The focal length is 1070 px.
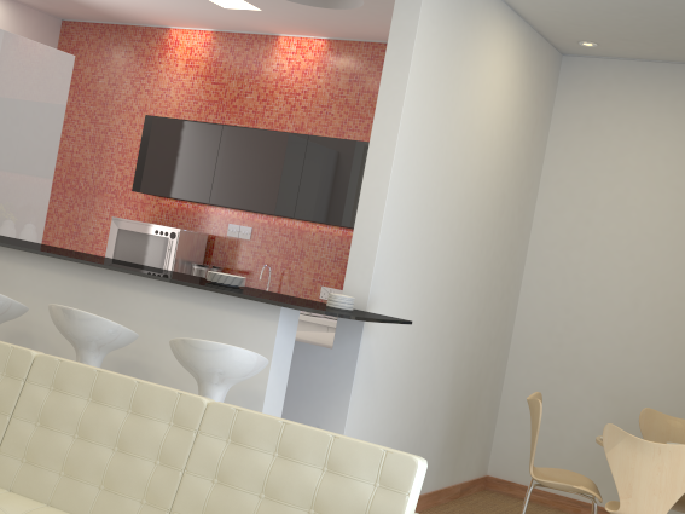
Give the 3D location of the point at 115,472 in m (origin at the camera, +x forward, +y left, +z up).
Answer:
(3.61, 0.77, -0.73)

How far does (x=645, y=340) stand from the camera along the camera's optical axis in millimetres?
7371

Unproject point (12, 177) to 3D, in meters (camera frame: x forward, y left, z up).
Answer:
(7.11, 2.21, 0.54)

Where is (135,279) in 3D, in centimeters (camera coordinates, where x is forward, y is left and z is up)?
(550, 107, -12)

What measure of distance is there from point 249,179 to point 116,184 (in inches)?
65.6

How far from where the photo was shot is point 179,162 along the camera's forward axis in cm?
883

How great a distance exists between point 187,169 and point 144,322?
3502 millimetres

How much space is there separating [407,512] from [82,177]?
721 cm

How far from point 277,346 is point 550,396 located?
10.3 ft

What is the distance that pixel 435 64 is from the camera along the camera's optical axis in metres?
5.85

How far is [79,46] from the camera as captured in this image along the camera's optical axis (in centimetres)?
989

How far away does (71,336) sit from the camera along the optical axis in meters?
5.02

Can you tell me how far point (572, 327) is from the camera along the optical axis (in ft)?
25.0

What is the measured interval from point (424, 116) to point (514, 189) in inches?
65.9

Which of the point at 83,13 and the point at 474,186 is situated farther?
the point at 83,13

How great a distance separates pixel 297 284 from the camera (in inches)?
340

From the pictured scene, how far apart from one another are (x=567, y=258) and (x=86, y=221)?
4.44 metres

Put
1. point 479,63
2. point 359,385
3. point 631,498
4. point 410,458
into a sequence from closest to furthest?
point 410,458 < point 631,498 < point 359,385 < point 479,63

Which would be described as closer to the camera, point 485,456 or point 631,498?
point 631,498

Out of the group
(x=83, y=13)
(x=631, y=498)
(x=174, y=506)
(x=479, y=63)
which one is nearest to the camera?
(x=174, y=506)

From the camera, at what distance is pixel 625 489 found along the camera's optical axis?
5277 millimetres

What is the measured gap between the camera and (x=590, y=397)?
7510mm

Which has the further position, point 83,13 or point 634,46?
point 83,13
